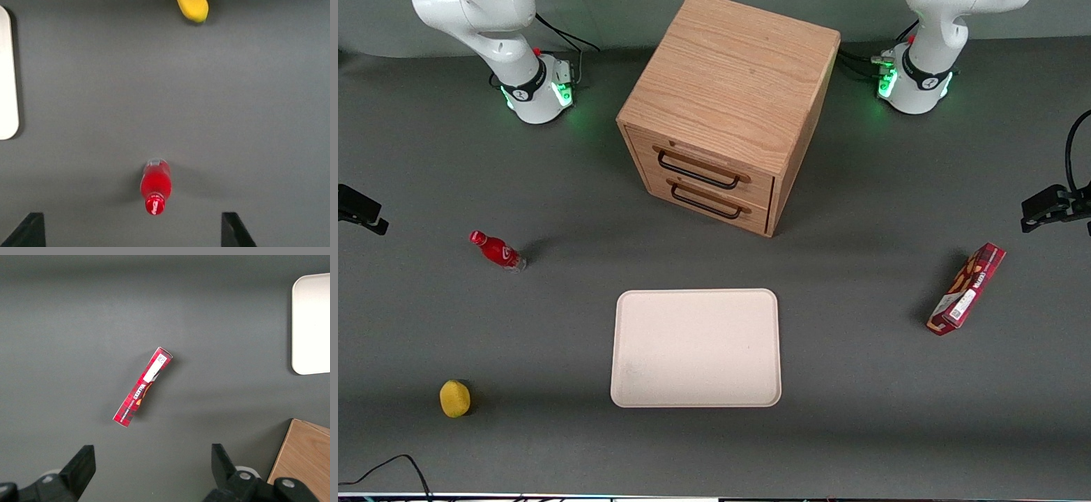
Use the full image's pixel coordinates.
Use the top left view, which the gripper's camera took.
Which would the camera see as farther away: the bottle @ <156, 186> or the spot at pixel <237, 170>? spot at pixel <237, 170>
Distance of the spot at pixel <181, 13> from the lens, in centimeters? 57.5
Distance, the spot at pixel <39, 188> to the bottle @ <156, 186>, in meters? 0.272
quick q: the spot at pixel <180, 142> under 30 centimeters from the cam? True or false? false
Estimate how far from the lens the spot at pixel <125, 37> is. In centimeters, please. 57.6
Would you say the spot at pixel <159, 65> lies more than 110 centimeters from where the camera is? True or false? false
